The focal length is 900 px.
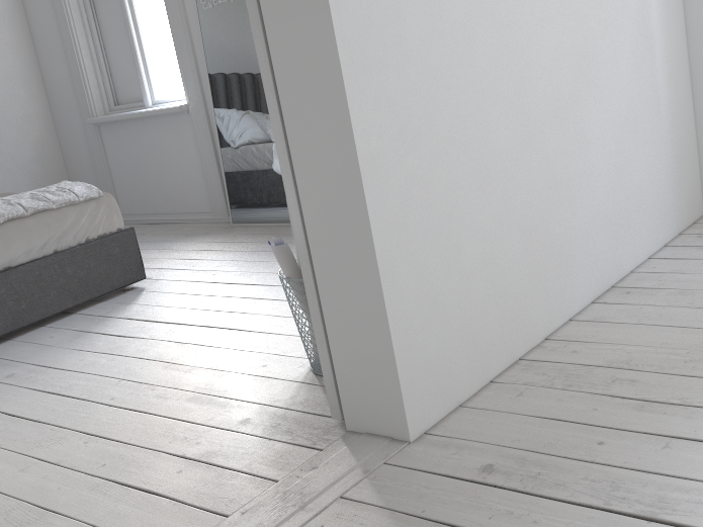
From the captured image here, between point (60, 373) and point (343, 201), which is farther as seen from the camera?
point (60, 373)

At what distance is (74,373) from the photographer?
3489 millimetres

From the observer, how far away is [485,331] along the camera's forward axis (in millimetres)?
2645

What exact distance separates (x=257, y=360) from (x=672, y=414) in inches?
59.3

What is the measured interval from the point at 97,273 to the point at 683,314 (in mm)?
2823

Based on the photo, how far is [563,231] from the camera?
9.87 ft

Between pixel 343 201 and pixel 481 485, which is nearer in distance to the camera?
pixel 481 485

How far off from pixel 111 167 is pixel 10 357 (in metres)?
3.13

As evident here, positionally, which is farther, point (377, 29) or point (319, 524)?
point (377, 29)

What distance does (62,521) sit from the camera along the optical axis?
2324 mm

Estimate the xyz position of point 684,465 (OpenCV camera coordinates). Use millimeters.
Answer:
(745, 453, 2012)

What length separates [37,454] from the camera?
9.13 feet

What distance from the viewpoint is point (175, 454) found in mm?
2586

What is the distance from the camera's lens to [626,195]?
3.38m

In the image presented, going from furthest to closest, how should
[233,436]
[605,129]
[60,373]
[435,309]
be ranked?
[60,373] → [605,129] → [233,436] → [435,309]

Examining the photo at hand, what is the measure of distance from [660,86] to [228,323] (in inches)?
79.5

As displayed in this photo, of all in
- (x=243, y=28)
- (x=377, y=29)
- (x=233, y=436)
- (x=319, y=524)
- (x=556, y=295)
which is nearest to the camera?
(x=319, y=524)

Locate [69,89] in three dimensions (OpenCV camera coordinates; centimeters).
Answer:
(-215, -132, 681)

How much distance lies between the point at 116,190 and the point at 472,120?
15.6 feet

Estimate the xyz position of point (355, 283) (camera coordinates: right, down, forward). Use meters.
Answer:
(0.01, 0.05, 2.33)

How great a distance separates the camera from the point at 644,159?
11.5ft

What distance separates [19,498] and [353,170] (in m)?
1.31

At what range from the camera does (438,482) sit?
2.15 meters
